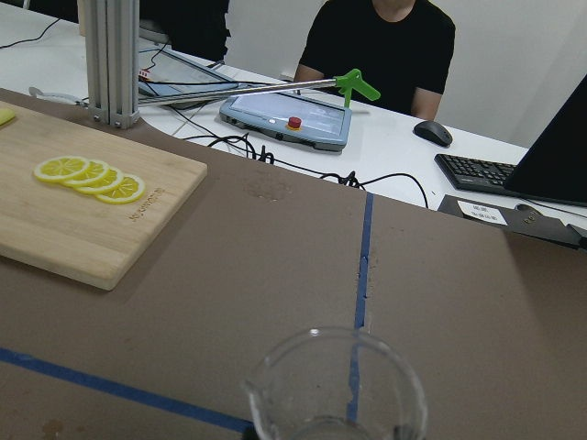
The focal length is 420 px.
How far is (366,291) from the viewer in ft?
1.555

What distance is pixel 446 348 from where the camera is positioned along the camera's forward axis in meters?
0.431

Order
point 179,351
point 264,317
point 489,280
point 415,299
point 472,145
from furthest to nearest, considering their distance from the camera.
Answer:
point 472,145, point 489,280, point 415,299, point 264,317, point 179,351

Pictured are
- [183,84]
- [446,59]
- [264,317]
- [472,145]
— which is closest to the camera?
[264,317]

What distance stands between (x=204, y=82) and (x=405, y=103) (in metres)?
0.683

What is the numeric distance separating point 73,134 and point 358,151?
2.021 feet

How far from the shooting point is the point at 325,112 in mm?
1057

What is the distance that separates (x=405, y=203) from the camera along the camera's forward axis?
0.641 m

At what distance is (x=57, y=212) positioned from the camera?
44.0 centimetres

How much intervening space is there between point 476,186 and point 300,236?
0.588 metres

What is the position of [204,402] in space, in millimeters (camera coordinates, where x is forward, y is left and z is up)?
(332, 71, -144)

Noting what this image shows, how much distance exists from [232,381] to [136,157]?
33.3 cm

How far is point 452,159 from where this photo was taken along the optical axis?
3.376 ft

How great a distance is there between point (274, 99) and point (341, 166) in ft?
0.916

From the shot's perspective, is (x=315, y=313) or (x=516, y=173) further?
(x=516, y=173)

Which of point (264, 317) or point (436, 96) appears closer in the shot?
point (264, 317)

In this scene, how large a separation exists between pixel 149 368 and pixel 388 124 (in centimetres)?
98.5

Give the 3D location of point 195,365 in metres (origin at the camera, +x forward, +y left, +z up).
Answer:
(0.356, 0.083, -0.123)

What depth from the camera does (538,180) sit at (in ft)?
2.173

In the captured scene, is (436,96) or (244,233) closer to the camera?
(244,233)

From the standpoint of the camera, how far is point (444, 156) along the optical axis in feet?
3.401

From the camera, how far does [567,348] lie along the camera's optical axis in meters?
0.469

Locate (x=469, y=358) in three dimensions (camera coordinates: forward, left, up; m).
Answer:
(0.427, -0.176, -0.141)
